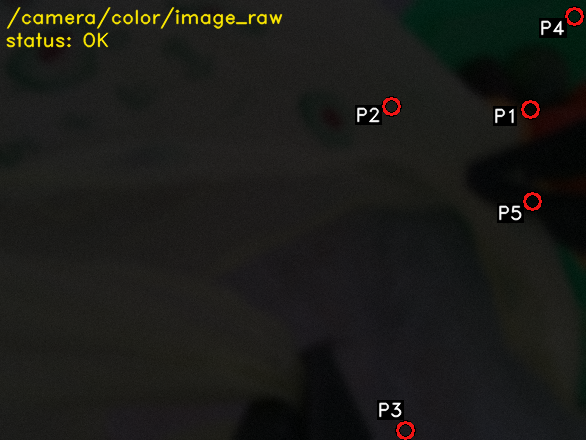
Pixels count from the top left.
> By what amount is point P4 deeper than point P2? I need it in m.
0.204
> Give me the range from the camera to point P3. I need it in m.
0.328
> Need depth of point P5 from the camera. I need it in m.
0.217
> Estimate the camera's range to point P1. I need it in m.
0.445
